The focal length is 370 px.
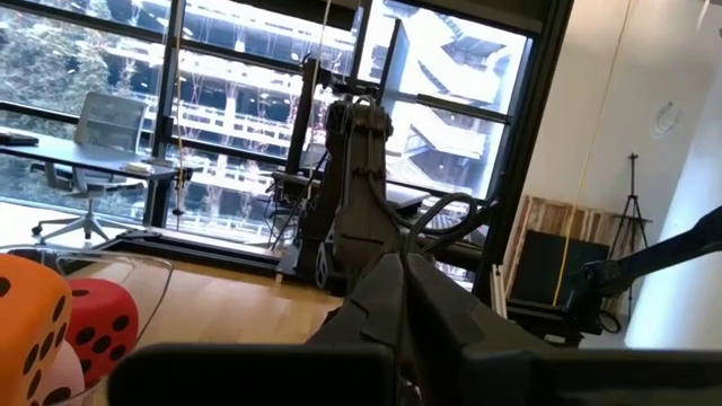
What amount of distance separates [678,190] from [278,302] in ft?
9.634

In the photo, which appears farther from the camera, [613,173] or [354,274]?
[613,173]

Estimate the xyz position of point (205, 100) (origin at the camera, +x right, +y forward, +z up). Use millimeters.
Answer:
(-1048, 2401, 700)

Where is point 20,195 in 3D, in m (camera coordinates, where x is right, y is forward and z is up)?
(-2.399, 2.521, 0.077)

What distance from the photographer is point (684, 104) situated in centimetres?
238.7

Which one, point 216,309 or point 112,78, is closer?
point 216,309

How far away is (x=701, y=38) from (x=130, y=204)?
395.0cm

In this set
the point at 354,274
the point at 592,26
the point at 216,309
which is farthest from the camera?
the point at 592,26

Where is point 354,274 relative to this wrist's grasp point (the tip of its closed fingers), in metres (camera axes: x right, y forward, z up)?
(-0.019, 0.241, -0.046)

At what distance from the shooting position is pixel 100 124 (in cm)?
232.0

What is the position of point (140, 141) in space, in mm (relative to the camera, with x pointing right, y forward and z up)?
(-1474, 2383, 430)

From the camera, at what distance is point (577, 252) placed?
8.363ft

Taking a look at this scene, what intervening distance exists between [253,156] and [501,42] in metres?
1.812

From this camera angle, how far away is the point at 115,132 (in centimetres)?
233.6

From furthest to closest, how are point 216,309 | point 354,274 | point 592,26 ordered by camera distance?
1. point 592,26
2. point 216,309
3. point 354,274

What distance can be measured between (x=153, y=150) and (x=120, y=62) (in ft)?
1.993

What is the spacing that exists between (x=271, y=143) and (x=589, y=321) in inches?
83.83

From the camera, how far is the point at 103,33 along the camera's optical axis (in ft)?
7.618

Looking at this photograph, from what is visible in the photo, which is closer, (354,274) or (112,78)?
(354,274)

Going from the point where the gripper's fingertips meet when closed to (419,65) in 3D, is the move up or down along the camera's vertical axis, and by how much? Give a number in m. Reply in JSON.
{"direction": "up", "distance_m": 0.954}

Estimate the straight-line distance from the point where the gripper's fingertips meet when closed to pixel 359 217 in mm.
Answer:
254

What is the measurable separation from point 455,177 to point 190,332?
2256 millimetres

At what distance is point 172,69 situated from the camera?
232.3cm

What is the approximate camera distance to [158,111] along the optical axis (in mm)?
2391

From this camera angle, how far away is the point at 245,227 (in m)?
2.540

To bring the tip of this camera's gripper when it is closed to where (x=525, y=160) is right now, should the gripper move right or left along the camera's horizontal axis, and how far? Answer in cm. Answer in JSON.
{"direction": "right", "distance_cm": 29.0}

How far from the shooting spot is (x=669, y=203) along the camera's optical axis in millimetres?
2521
